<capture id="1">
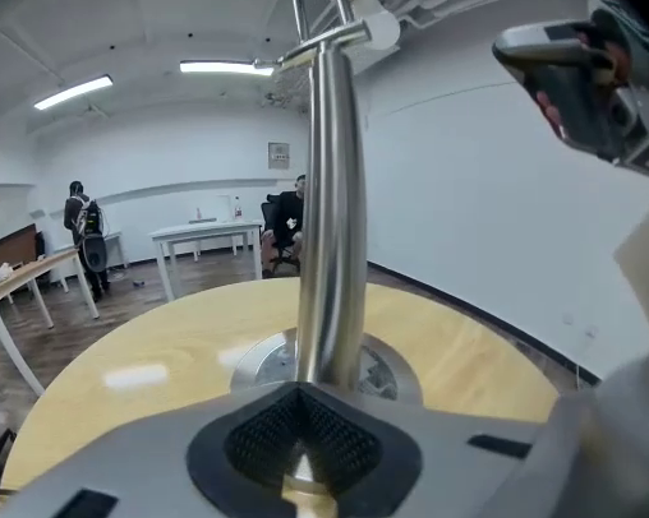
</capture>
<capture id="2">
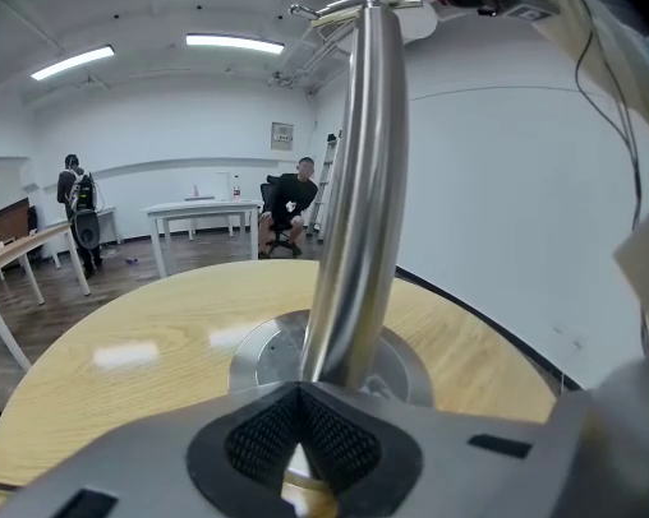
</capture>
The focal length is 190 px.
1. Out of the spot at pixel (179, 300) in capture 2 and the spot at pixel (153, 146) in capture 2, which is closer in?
the spot at pixel (179, 300) in capture 2
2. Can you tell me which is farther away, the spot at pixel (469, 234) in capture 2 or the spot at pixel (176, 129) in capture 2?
the spot at pixel (176, 129) in capture 2
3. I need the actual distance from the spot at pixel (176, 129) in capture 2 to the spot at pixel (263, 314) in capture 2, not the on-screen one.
4.37 m
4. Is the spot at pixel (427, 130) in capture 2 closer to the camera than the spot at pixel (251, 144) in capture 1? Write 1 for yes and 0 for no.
1
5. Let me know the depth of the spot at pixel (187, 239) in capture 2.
3.06 m
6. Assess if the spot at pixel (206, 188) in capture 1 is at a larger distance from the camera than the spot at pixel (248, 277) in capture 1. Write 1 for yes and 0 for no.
1
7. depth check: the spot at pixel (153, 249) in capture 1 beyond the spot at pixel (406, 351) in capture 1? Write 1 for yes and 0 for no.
1
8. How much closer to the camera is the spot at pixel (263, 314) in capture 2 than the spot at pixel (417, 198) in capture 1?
2.04 m
